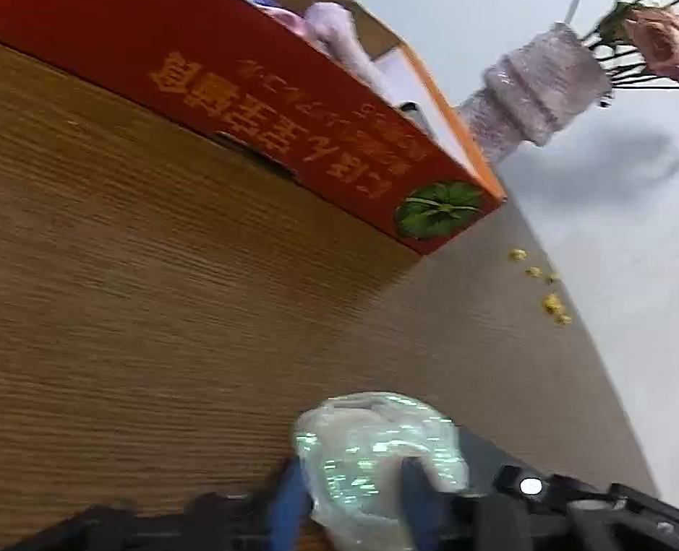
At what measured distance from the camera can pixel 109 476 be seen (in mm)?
124

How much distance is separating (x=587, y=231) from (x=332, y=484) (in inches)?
30.47

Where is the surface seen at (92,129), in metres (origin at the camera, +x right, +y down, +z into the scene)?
(-0.099, -0.061, 0.197)

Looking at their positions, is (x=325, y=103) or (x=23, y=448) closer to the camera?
(x=23, y=448)

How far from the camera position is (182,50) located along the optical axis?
0.21m

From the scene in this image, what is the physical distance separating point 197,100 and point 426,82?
0.26 m

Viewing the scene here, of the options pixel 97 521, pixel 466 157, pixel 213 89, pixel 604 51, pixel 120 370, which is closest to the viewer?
pixel 97 521

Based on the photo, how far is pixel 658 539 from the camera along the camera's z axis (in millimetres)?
73

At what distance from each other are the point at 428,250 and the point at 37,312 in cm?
28.0

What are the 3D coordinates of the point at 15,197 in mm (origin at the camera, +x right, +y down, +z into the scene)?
(-104, -28, 151)

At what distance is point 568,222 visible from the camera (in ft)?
2.70

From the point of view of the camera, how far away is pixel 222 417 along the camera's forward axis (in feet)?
0.54

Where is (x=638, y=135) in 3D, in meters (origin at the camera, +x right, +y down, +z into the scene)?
(0.483, -0.242, 0.769)

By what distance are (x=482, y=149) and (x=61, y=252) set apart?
2.124ft

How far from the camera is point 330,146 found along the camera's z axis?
0.28m

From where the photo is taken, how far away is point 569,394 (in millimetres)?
482

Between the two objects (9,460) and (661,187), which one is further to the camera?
(661,187)

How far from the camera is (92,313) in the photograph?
0.495 feet

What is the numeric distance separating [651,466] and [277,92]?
68.8 cm

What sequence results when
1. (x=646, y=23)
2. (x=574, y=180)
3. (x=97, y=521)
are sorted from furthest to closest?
1. (x=574, y=180)
2. (x=646, y=23)
3. (x=97, y=521)

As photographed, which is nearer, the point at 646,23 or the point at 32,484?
the point at 32,484

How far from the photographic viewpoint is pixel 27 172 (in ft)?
0.52

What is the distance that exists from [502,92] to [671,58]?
244 millimetres
